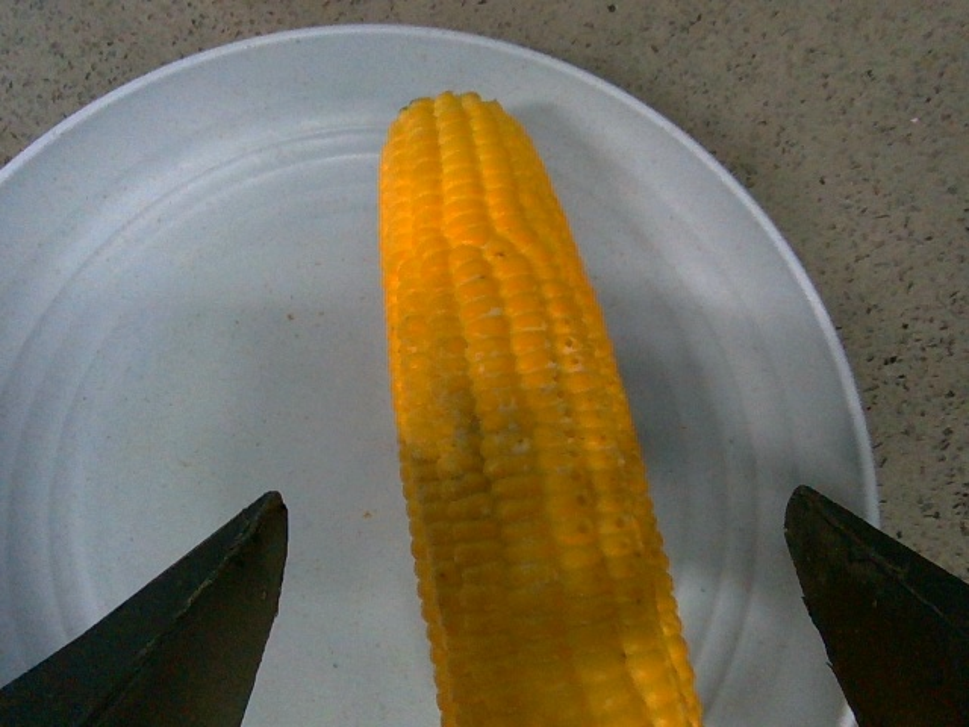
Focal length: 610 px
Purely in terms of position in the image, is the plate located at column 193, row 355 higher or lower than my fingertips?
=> higher
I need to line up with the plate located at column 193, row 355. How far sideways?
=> left: 8.4 cm
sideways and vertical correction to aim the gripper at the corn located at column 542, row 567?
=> right: 0.2 cm, then down: 0.9 cm
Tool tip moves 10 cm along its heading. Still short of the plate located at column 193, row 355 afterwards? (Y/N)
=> N
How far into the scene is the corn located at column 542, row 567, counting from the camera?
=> 10.0 cm
